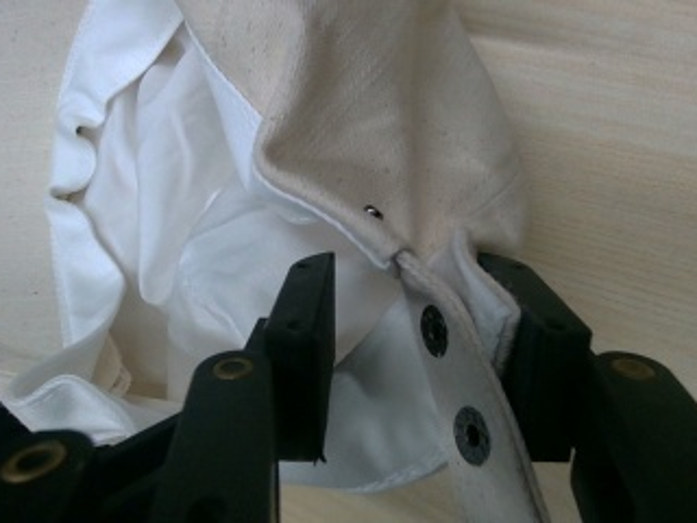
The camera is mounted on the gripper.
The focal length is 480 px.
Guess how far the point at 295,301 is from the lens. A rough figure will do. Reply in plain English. Depth: 8 cm.
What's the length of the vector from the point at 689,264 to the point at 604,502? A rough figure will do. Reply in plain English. Roughly 11 cm in a straight line.
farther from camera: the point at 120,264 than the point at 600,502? yes
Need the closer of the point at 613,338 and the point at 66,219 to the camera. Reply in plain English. the point at 613,338
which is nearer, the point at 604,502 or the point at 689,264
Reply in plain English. The point at 604,502 is in front.
